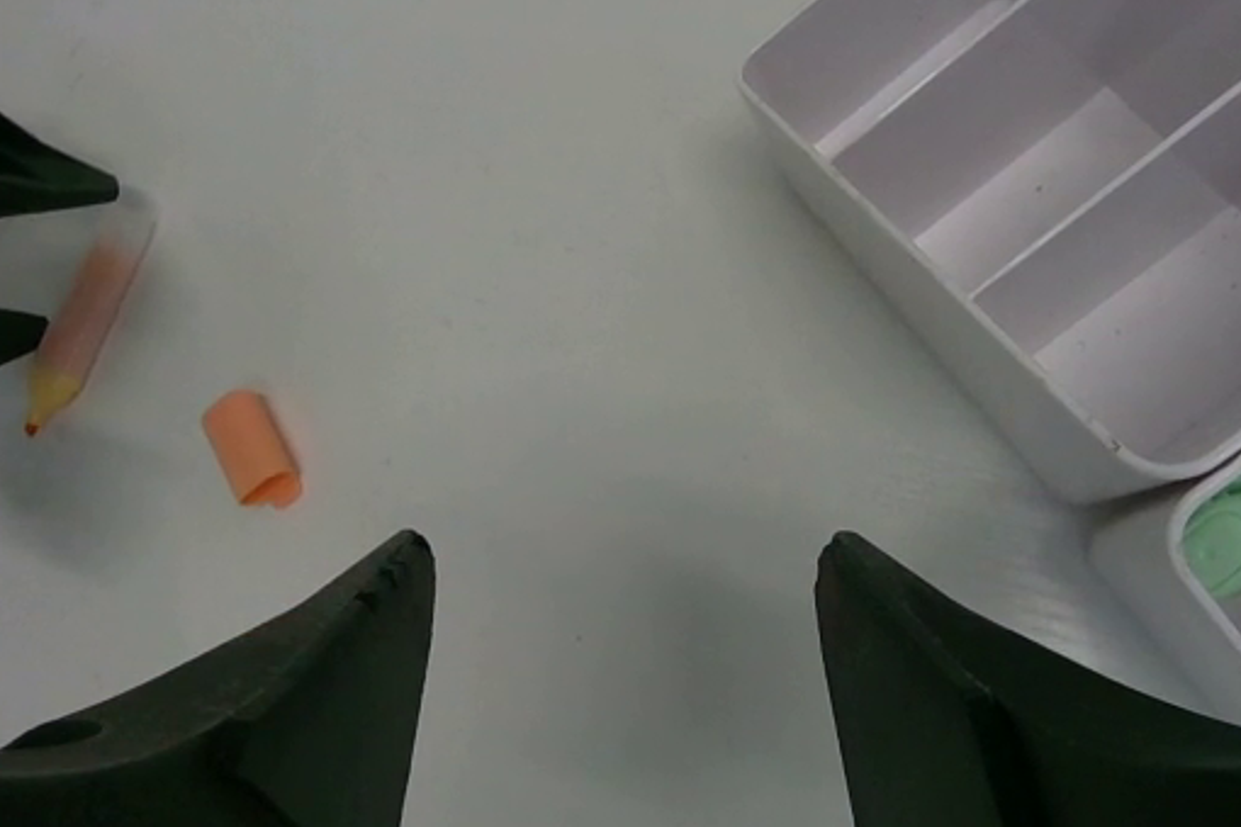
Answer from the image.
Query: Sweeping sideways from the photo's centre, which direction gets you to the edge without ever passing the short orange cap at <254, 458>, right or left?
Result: right
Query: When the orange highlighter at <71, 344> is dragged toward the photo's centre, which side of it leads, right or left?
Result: right
